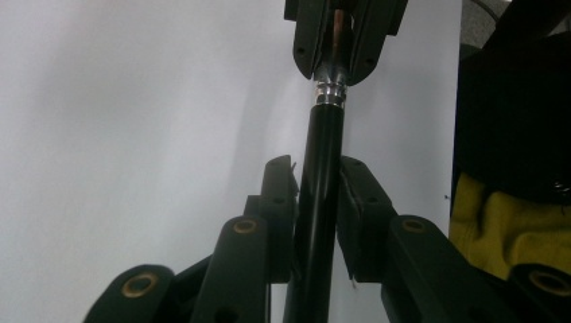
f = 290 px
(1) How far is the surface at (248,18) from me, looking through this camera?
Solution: About 171 mm.
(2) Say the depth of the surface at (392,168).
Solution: The surface at (392,168) sits about 152 mm away.
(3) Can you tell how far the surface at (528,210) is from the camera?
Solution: Somewhere near 208 mm.
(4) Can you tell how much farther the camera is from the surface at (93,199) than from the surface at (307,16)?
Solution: Estimated 53 mm.
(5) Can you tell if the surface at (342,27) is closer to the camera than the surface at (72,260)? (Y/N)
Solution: Y.
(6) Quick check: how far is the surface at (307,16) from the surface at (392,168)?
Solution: Approximately 96 mm.
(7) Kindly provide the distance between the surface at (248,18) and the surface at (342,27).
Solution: That's roughly 96 mm.
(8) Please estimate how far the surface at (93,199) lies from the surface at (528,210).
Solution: Around 275 mm, point to point.
